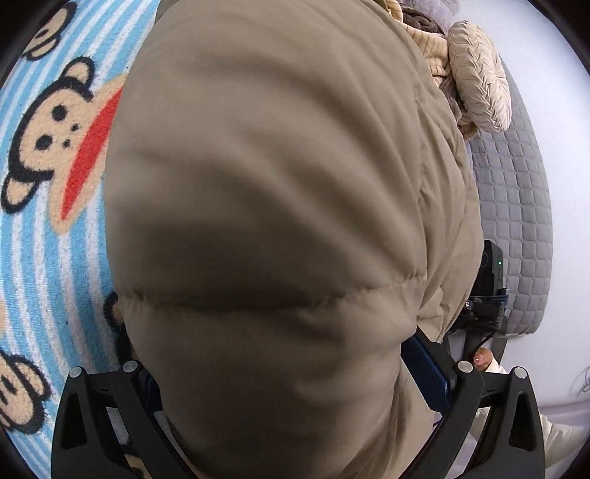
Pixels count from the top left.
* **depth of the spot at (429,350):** 7.8 cm
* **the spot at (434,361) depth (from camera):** 7.1 cm
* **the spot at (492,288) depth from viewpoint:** 20.2 cm
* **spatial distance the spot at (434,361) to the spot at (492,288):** 22.7 cm
